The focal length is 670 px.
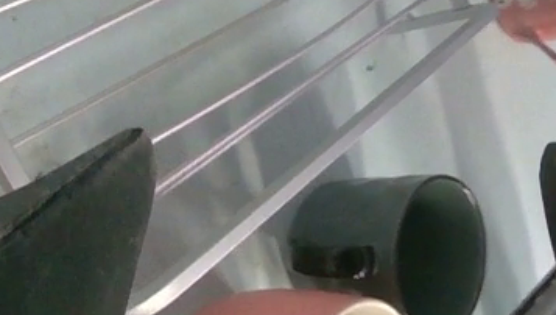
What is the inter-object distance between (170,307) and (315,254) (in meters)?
0.08

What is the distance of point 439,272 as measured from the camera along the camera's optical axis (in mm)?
408

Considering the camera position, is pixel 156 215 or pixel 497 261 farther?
pixel 497 261

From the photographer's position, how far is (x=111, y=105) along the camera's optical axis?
0.34 meters

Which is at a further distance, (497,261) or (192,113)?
(497,261)

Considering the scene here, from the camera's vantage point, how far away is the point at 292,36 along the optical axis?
41.7 cm

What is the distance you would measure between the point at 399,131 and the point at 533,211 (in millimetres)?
215

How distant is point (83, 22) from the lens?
0.33 m

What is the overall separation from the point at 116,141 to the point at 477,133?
466mm

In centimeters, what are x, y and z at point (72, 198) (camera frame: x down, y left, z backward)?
(0.6, 3.3, -11.4)

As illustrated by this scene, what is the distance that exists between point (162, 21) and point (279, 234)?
14.2 cm

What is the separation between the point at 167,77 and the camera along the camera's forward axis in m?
0.36

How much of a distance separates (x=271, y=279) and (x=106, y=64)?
0.517 ft

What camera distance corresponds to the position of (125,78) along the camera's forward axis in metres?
0.34

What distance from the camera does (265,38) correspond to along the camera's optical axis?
0.40 meters

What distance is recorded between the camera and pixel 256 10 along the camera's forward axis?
398mm

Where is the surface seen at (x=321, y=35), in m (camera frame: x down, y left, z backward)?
(-0.081, -0.029, -0.435)

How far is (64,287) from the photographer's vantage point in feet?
0.37

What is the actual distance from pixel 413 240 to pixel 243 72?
14.8cm

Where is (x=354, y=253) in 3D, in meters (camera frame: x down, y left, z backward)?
(0.048, -0.039, -0.343)
